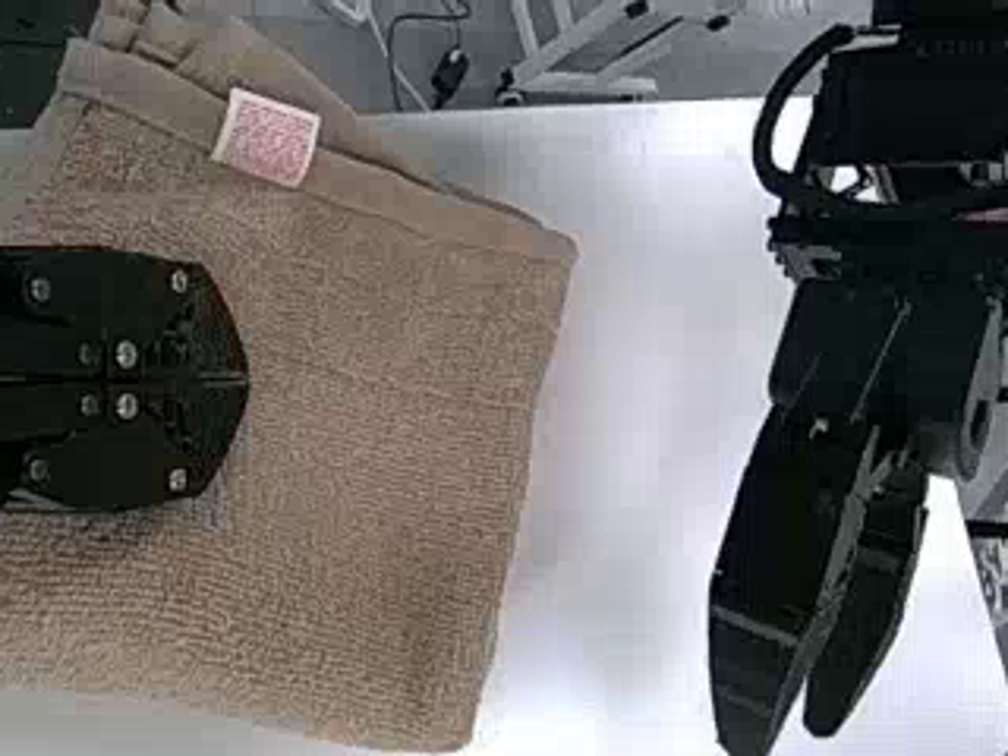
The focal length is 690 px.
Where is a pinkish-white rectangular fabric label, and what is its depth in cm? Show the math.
Pixel: (269, 140)
Edges: (222, 123), (312, 153)
Size in pixels = √((312 - 222)² + (153 - 123)²) = 95 px
Physical size ≈ 2.9 cm
Distance from the camera = focal length × physical size / size in pixels = 690 × 2.9 / 95 = 21.1 cm
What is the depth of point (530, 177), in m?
0.331
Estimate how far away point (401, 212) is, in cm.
25.0
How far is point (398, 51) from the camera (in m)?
1.322
